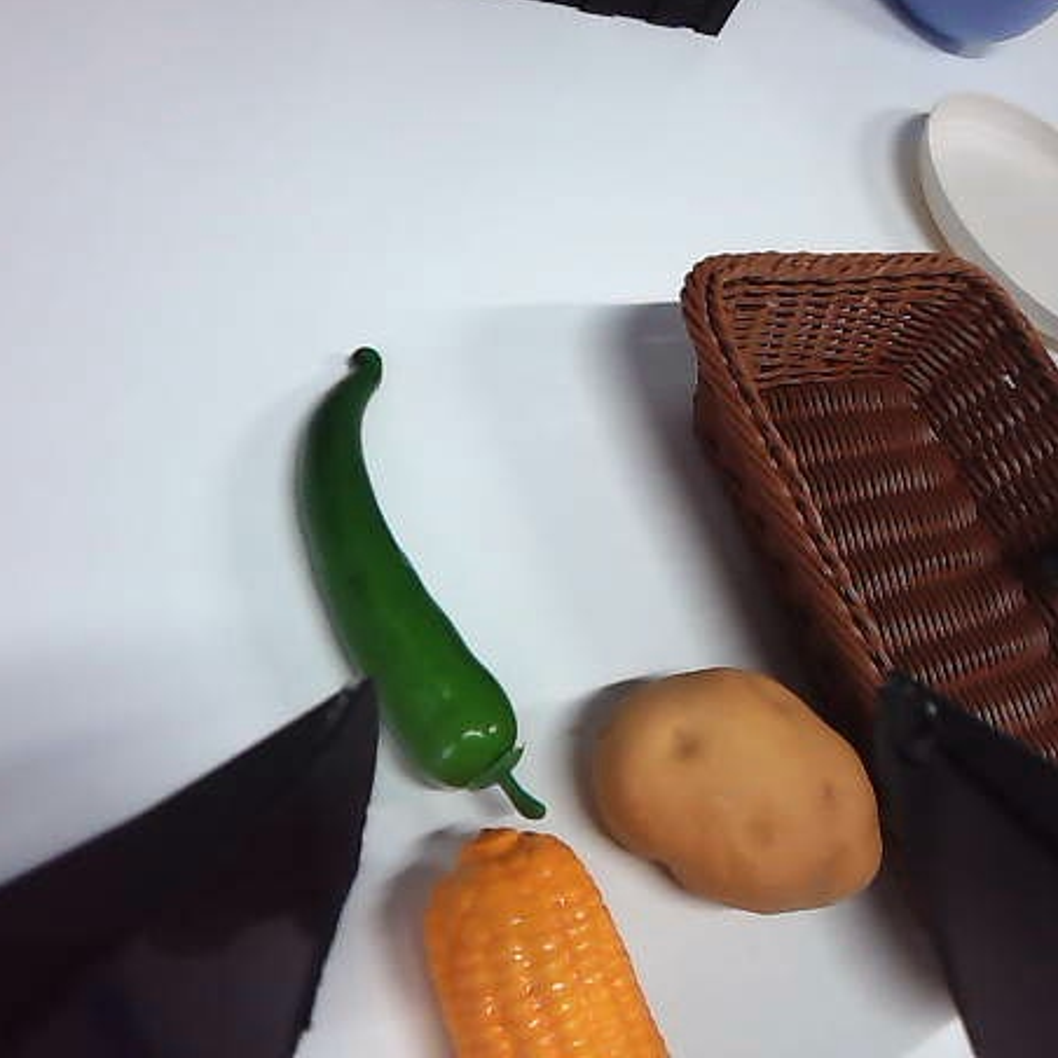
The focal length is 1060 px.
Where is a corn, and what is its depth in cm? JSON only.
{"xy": [541, 965], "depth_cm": 26.4}
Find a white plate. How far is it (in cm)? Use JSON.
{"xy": [1045, 216], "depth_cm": 67.8}
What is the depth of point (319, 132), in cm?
44.0
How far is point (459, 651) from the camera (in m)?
0.315
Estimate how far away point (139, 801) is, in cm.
28.9
